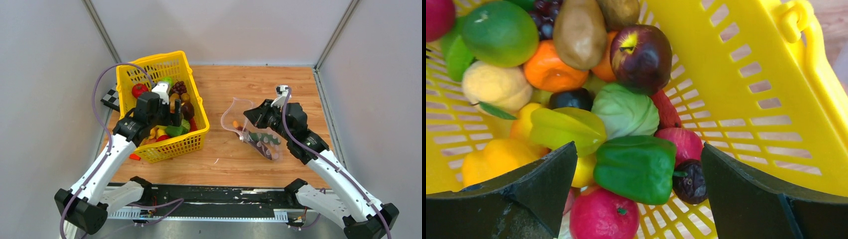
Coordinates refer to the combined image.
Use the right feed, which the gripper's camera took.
### What's the approach distance from the fingertips to the cabbage at (625, 110)? Answer in centimeters. Leave out the unit.
9

### please estimate depth for the green pepper at (637, 169)
Answer in centimeters. Leave out the unit.
21

### How far does the arm still need to advance before the fingertips are even with the yellow basket at (725, 49)? Answer in centimeters. Leave out the unit.
8

### What about the red fruit at (602, 216), within 20 cm of the jaw tips? (yes/no)
yes

